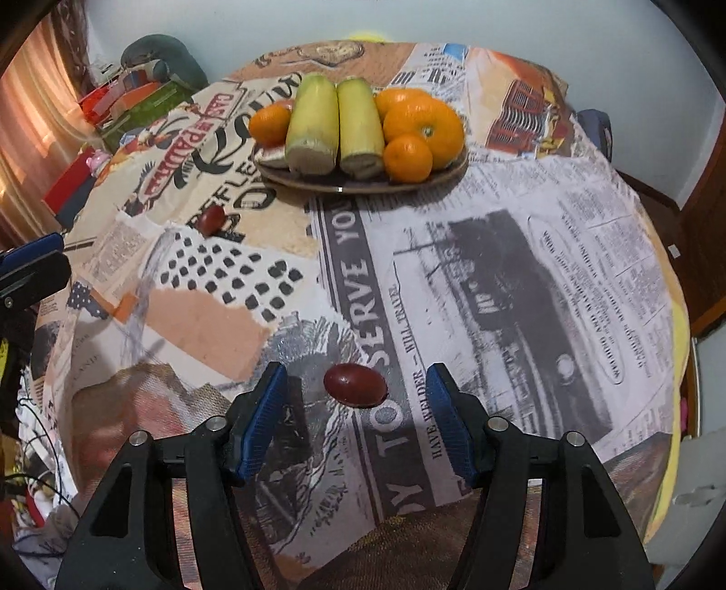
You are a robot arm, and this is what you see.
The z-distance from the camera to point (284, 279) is 16 cm.
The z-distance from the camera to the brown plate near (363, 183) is 18 cm.
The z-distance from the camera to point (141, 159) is 27 cm.
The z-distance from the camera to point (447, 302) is 15 cm.
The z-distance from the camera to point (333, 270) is 16 cm.
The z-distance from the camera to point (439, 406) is 9 cm.
